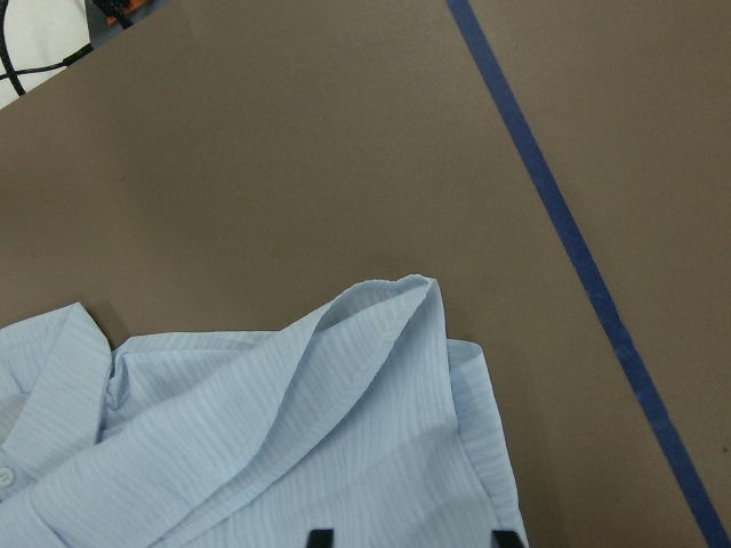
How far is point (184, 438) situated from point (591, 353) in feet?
0.743

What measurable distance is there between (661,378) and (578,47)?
0.557 feet

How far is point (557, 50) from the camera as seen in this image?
269mm

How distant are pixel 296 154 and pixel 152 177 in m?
0.090

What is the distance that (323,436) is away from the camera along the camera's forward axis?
0.288 meters

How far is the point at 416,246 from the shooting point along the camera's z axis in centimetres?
28.1

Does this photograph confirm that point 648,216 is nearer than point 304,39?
Yes

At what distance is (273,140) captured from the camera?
0.978 feet

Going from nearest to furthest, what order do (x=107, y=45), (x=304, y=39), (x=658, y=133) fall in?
(x=658, y=133), (x=304, y=39), (x=107, y=45)

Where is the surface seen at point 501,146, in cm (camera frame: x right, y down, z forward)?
(7.0, -6.5, 27.3)

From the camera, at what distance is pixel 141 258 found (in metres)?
0.313

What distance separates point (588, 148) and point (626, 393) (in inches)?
4.83

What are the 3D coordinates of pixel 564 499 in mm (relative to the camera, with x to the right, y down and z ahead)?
(99, 114, 263)

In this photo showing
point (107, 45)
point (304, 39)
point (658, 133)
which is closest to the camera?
point (658, 133)

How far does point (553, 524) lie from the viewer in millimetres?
264

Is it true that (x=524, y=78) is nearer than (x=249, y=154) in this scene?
Yes

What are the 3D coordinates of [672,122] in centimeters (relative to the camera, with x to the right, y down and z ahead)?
(14.9, -7.3, 25.8)

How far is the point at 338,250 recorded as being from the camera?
0.290 metres

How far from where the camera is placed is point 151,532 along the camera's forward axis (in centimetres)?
30.7

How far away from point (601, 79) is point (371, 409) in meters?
0.206

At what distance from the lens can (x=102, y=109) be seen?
319 mm

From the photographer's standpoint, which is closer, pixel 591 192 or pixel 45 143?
pixel 591 192

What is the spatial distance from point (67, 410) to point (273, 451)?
0.427 feet
